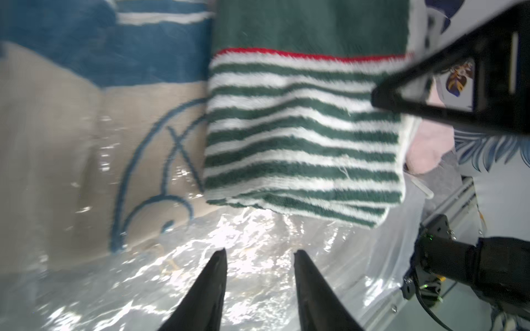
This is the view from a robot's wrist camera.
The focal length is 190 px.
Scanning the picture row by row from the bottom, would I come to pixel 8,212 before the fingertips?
no
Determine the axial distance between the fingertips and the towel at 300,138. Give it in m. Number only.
0.059
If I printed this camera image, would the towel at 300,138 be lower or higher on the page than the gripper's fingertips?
higher
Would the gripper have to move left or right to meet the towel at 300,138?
right
